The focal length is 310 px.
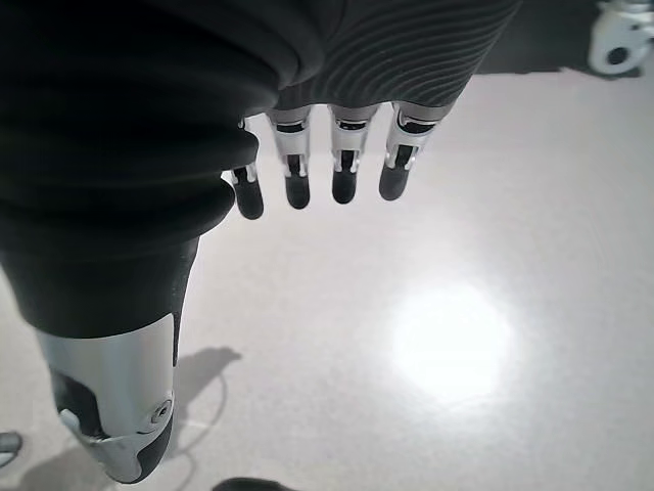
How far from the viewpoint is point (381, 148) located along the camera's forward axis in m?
0.614

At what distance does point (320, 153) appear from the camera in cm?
62.9

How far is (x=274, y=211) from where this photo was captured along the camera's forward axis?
610 millimetres

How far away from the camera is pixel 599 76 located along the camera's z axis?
0.616 metres
